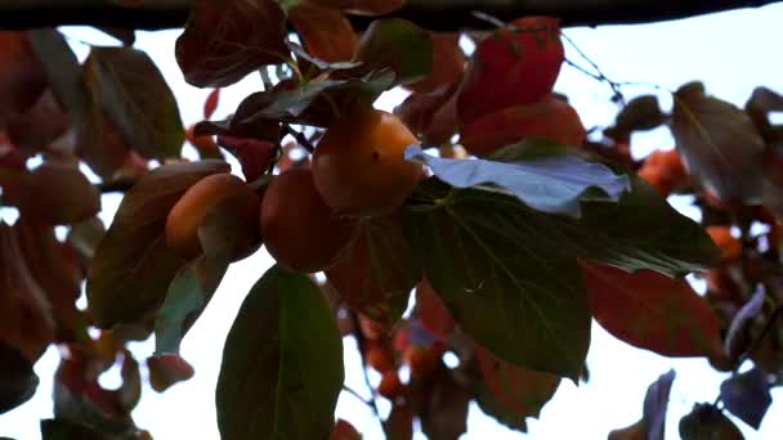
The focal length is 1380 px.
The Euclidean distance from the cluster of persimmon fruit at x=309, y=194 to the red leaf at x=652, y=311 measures 10.1 in.
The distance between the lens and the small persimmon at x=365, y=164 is 24.3 in.
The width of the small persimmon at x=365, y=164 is 1.9 in.
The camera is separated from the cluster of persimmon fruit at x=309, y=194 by 25.8 in.
